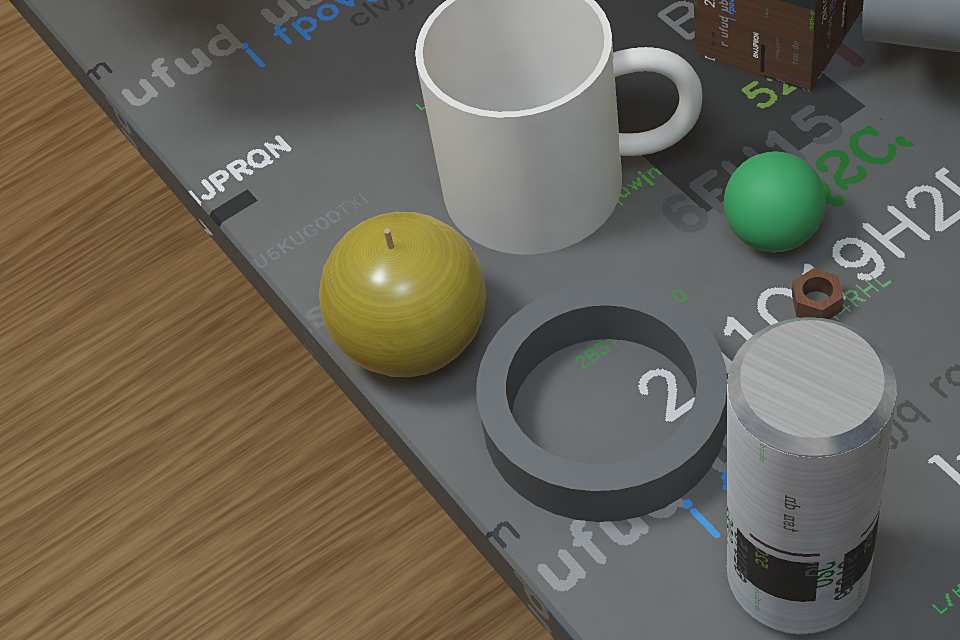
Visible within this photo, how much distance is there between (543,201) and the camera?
0.733 metres

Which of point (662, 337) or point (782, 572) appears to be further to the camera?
point (662, 337)

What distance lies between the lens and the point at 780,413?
0.541 metres

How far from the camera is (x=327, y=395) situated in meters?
1.861

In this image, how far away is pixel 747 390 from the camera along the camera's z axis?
1.797 ft

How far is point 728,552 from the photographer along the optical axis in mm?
634

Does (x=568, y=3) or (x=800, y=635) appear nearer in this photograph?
(x=800, y=635)

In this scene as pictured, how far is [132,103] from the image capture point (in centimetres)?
84.4

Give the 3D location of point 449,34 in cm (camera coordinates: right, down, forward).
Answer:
(-1.3, -12.3, 74.3)

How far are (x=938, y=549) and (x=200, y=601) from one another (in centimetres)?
118.4

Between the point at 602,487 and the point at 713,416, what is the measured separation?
53 millimetres

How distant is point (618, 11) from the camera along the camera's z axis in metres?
0.843

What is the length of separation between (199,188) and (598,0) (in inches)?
8.51

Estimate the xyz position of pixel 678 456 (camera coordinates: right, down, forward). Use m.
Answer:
(0.076, 0.052, 0.664)

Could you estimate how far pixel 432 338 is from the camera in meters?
0.690

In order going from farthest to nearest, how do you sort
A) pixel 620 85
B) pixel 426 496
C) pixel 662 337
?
pixel 426 496 > pixel 620 85 > pixel 662 337

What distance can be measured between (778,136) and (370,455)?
1.079 metres
